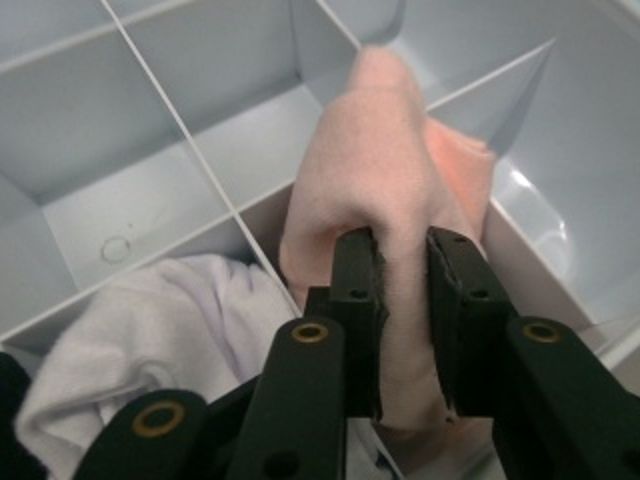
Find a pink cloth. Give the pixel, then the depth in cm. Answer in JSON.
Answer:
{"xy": [373, 191], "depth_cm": 8.5}

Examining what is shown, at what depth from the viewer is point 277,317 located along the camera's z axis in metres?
0.101

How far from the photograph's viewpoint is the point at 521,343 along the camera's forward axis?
6.2cm

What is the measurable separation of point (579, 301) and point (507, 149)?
0.094m

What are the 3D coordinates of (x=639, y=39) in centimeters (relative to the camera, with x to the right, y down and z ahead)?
(9.1, -5.8, 11.6)

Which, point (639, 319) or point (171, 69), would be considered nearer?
point (639, 319)

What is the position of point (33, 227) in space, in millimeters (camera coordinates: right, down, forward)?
(-101, -5, 161)

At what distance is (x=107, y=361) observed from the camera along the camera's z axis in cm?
9.4

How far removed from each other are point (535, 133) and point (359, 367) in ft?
0.453

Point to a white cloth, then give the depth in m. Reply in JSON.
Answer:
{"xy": [173, 331], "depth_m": 0.099}

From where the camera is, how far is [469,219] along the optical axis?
0.115 m

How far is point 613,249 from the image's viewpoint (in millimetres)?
148

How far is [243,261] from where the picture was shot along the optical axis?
0.131m

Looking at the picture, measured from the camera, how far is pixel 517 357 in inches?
2.38

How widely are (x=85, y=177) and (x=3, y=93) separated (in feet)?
0.147

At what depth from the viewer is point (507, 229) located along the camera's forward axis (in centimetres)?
11.6

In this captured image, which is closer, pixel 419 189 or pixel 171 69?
pixel 419 189

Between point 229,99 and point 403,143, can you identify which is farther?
point 229,99

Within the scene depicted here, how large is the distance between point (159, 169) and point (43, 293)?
0.222 feet
